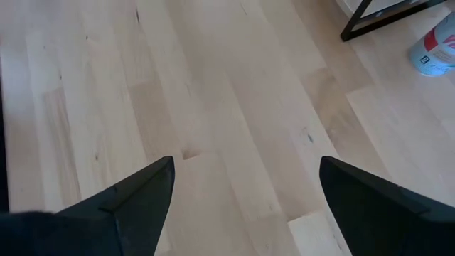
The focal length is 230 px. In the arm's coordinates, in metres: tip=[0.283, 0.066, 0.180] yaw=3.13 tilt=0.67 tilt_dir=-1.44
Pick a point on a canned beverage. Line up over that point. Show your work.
Canned beverage: pixel (431, 53)
Where the gripper would land: (252, 187)
Gap right in the image ≈ 0.231 m
Gap up in the image ≈ 0.162 m
Image right, in the arm's axes = (cos(yaw), sin(yaw)) = (cos(3.13), sin(3.13)) = (-1.000, 0.012)
Image up, in the arm's axes = (-sin(yaw), cos(yaw)) = (-0.012, -1.000)
Move = gap right × image right + gap up × image up = 0.231 × (-1.000, 0.012) + 0.162 × (-0.012, -1.000) = (-0.233, -0.159) m
Target = tip + move = (0.283, 0.066) + (-0.233, -0.159) = (0.050, -0.093) m
Length of the move = √((-0.233)² + (-0.159)²) = 0.282 m
Lined up before the move (within 0.02 m)? 0.282 ≥ 0.02, so no
